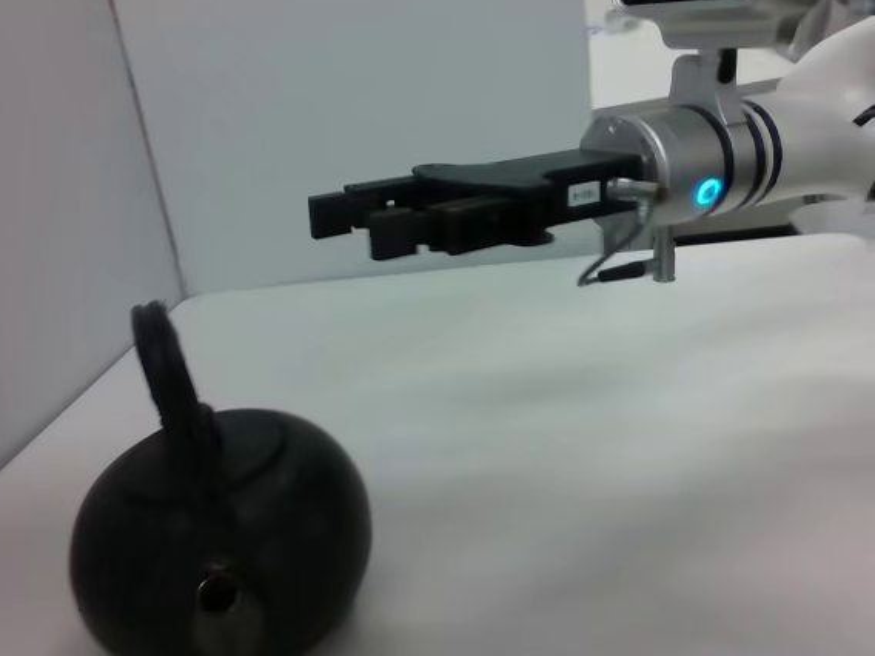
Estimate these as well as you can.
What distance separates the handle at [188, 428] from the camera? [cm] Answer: I'd say 38.6 cm.
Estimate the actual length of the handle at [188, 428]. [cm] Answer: Estimated 8.1 cm.
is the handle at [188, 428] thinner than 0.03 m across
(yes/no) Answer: yes
